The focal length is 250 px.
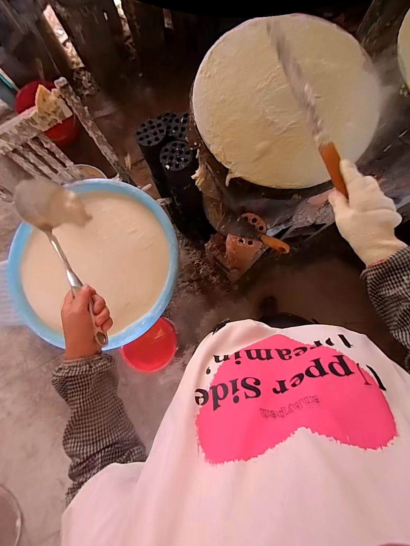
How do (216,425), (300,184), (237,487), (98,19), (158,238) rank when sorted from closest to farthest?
(237,487) < (216,425) < (300,184) < (158,238) < (98,19)

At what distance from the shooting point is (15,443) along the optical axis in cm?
141.7

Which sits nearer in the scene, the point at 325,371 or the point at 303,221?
the point at 325,371

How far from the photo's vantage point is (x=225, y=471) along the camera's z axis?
207mm

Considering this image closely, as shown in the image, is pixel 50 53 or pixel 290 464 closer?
pixel 290 464

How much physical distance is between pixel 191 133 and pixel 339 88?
12.90 inches

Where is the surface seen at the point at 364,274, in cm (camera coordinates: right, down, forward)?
(24.4, 0.3, 38.0)

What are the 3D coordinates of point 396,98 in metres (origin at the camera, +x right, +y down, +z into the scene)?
(0.426, -0.388, 0.564)

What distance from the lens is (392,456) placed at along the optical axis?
195 millimetres

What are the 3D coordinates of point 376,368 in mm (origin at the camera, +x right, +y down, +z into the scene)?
(191, 106, 274)

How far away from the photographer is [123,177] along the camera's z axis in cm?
93.9

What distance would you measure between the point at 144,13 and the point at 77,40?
0.523 m

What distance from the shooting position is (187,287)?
1396 mm

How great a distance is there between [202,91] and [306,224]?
686 mm

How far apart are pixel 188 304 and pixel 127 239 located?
2.287 ft

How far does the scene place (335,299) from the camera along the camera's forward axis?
1.330m

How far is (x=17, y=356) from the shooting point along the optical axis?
4.816 ft

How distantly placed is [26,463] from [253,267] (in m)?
1.722

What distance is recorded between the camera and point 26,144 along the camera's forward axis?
26.48 inches

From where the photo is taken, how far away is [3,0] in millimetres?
1176

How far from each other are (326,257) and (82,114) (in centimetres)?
123.4

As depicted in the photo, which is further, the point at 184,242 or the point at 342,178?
the point at 184,242

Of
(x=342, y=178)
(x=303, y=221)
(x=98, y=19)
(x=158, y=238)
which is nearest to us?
(x=342, y=178)
